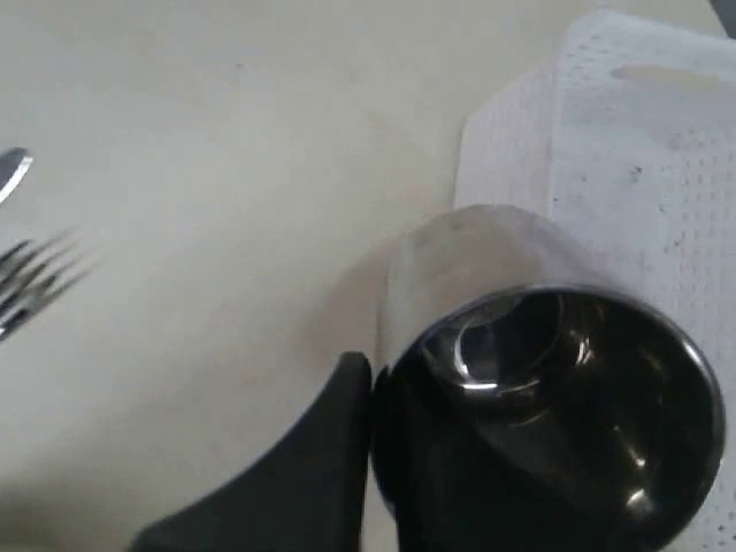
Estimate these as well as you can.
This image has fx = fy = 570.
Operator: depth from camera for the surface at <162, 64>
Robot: 0.240 m
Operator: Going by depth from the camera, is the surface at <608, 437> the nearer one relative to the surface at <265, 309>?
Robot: yes
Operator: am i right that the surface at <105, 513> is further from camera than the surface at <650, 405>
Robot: yes
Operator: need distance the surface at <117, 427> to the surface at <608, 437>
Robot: 0.188 m
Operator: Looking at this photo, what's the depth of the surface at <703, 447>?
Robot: 0.125 m
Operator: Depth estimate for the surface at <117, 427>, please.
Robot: 0.235 m
